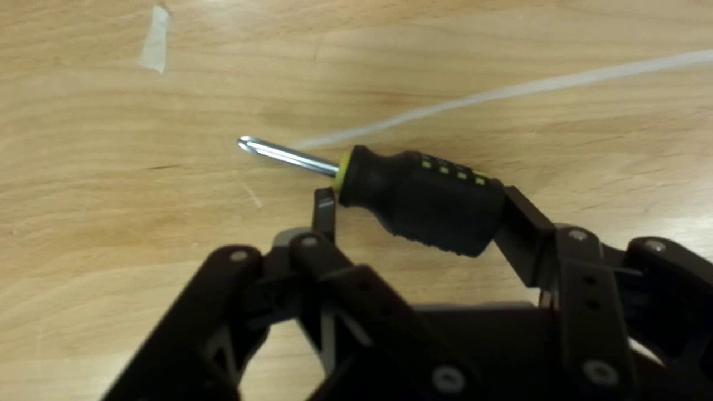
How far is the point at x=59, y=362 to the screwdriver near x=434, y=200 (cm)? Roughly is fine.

19

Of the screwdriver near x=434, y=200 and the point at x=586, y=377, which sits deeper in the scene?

screwdriver near x=434, y=200

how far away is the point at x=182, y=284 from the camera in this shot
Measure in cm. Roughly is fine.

18

